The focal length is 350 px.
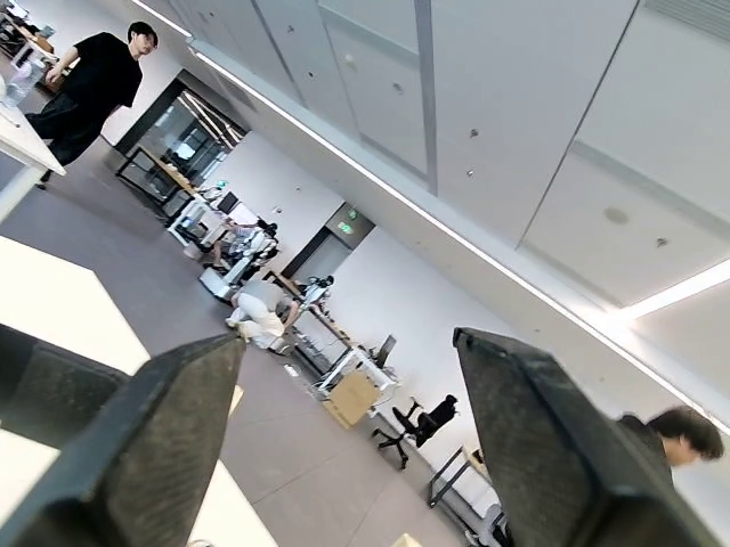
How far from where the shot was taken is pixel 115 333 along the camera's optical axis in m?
0.536

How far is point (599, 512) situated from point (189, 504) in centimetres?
7.2

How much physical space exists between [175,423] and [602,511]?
0.225 ft

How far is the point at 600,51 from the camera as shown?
1.490 metres

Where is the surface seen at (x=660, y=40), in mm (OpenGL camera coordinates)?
(1163, 1017, -1303)

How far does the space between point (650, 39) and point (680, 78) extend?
196 mm

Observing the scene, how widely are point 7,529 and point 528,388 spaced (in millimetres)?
86

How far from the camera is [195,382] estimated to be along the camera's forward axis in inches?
2.74

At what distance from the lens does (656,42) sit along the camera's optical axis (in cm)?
131.9

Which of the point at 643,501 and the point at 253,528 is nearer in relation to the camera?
the point at 643,501

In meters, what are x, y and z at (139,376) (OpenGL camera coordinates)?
(-0.040, -0.013, -0.064)

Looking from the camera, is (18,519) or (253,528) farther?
(253,528)

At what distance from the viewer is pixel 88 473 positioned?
0.154 ft

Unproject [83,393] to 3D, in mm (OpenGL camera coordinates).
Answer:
(-90, -29, -113)

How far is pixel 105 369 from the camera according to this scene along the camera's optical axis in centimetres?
11.6

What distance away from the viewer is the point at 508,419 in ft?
0.231

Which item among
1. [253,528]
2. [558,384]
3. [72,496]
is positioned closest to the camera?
[72,496]

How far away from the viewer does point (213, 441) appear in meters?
0.080

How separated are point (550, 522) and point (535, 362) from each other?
0.028 meters

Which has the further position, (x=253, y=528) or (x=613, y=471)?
(x=253, y=528)

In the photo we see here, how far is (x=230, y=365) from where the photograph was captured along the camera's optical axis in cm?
8.7

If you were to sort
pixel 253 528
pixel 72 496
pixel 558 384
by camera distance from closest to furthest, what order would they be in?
pixel 72 496 < pixel 558 384 < pixel 253 528
